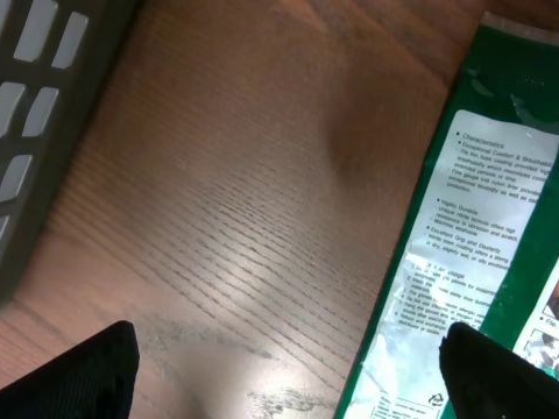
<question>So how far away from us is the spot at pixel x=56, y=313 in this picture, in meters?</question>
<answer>~0.259 m</answer>
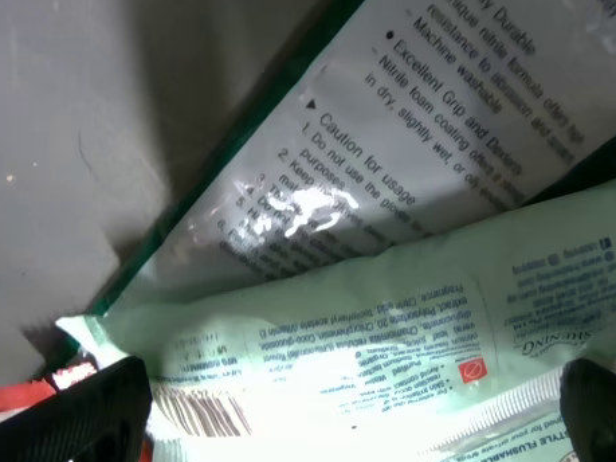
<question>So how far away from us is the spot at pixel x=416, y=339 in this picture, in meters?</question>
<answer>~0.090 m</answer>
